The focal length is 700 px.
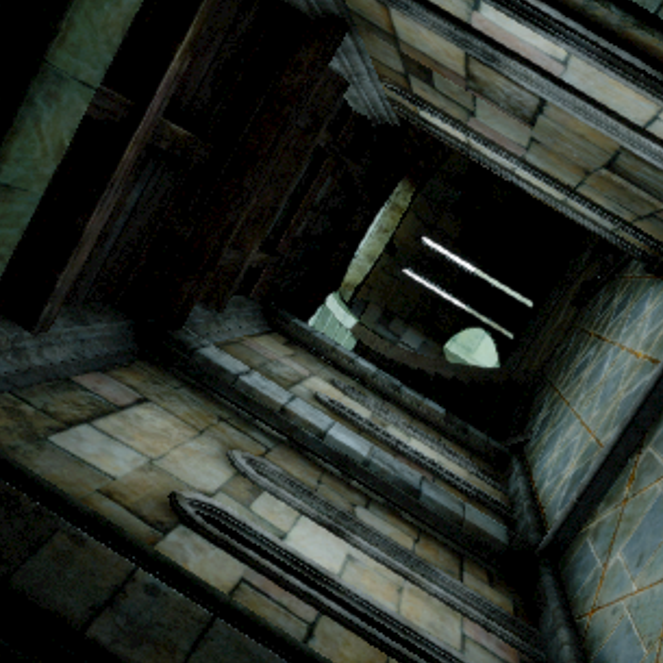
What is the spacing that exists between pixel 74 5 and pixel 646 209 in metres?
4.86

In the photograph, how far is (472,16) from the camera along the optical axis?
4074 millimetres

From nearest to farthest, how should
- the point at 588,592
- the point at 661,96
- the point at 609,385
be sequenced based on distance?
the point at 661,96 → the point at 588,592 → the point at 609,385

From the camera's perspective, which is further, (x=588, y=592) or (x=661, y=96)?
(x=588, y=592)

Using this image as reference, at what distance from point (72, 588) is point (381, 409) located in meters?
5.99

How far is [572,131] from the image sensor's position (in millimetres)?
4991

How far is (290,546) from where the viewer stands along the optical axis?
4.08 meters

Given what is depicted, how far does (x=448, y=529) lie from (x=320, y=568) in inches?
78.9

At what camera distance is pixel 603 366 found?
7.98 metres

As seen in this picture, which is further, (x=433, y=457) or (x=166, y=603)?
(x=433, y=457)

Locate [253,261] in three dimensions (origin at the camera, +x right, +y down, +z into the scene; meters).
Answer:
(-0.88, -0.81, 8.36)

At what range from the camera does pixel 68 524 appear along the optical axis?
9.75 ft

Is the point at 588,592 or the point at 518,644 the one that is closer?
the point at 518,644

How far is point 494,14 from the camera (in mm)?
3841

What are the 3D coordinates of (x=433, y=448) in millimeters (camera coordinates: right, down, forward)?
(1246, 1406, 8153)

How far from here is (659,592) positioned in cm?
383

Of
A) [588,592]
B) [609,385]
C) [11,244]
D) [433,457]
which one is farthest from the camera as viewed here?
[433,457]

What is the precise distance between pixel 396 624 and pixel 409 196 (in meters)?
11.9

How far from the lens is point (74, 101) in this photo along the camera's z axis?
292 cm

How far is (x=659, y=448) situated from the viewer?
5009mm

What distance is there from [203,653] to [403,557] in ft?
7.76

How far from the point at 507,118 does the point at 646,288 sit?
359 centimetres

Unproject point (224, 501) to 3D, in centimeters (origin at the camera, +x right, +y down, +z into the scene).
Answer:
(-63, 104, 431)
